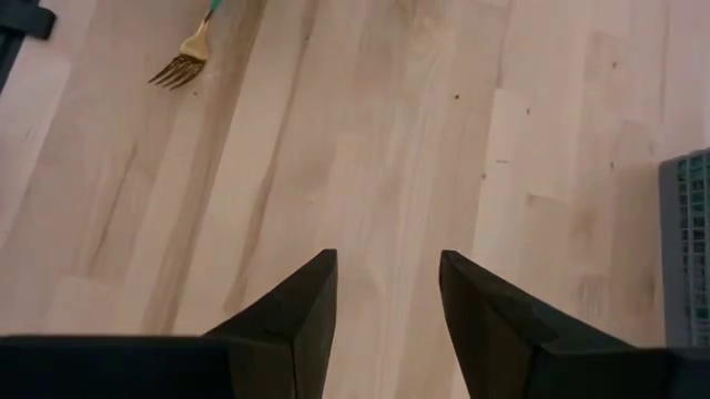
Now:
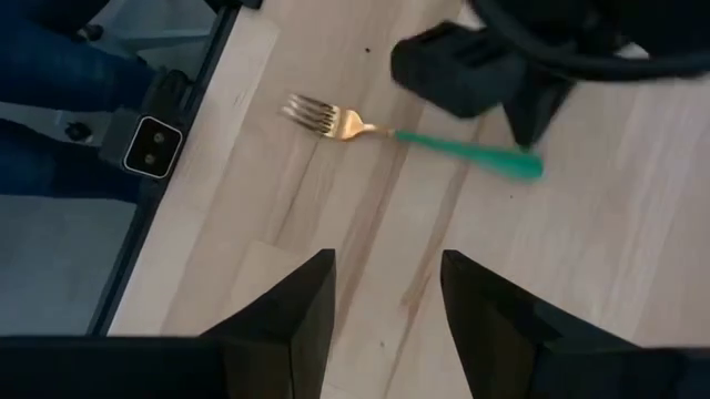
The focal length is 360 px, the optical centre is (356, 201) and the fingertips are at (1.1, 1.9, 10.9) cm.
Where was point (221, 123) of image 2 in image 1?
[10, 158]
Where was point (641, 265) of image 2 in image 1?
[410, 245]
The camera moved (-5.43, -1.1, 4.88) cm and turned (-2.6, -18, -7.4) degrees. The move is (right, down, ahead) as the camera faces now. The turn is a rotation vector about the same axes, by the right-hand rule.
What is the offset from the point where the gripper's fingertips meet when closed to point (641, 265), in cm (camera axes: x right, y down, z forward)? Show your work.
Same point in image 1: (410, 245)
Lens distortion: small
Corrected for the turn = (410, 245) rotated by (2.6, 18, 7.4) degrees = (529, 247)
Disparity in x = 529 - 641 = -112 px
Pixels from centre = 529 - 356 = 173 px
Depth = (focal length * move right - pixels from centre * move ahead) / disparity = (360 * (-5.43) - 173 * 4.88) / (-112) = (-1954.8 - 844.24) / (-112) = -2799.04 / (-112) = 25.0 cm
Right of the camera ~ 20.1 cm
Down from the camera ~ 4.5 cm
Offset = (right, down, depth) - fingertips = (20.1, 4.5, 25.0) - (1.1, 1.9, 10.9) = (19.0, 2.6, 14.1) cm
Between the fingers? no
